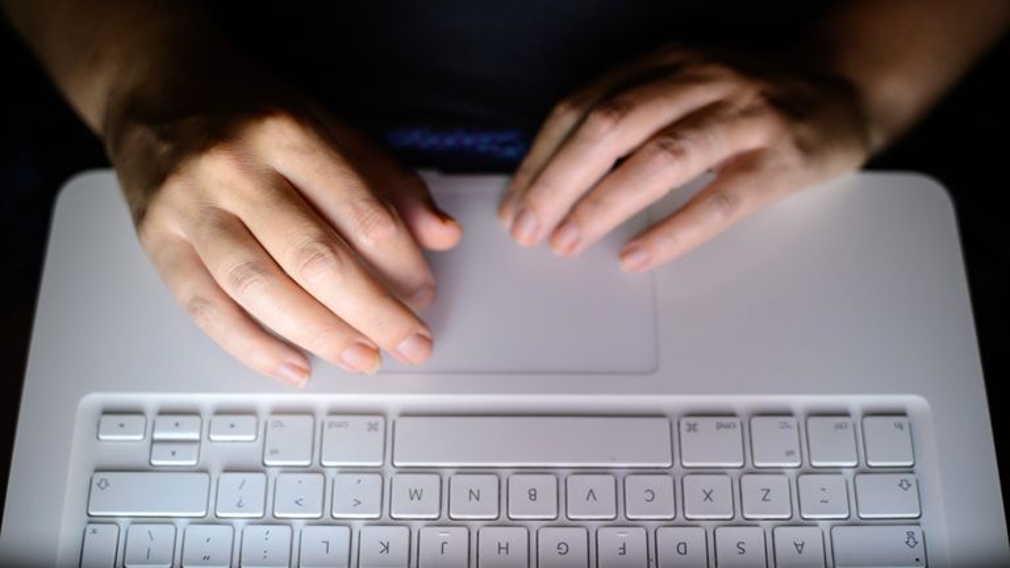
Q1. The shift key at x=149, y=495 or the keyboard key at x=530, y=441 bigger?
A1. the keyboard key

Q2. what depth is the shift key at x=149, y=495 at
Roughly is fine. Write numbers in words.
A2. two hundred seventy-nine millimetres

